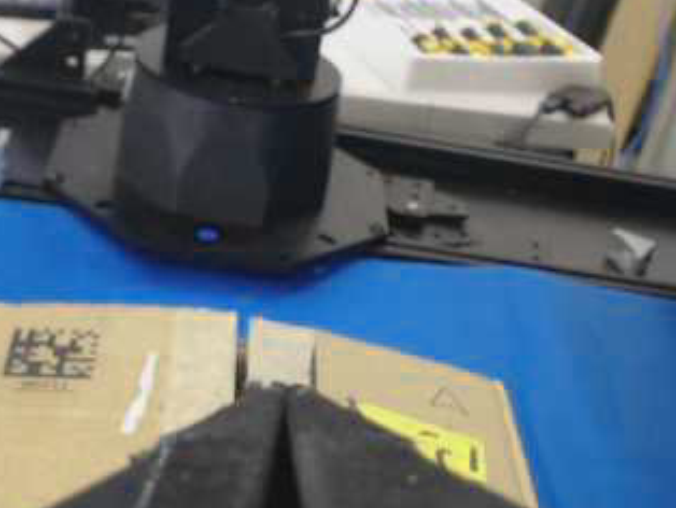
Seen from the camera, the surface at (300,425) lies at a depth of 0.135 metres.
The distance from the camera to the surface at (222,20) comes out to 0.658 metres.
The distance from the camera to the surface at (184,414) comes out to 0.463 metres.
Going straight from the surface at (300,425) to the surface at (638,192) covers 0.778 metres.
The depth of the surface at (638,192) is 0.887 metres.
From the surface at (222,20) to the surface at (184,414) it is 0.253 metres.
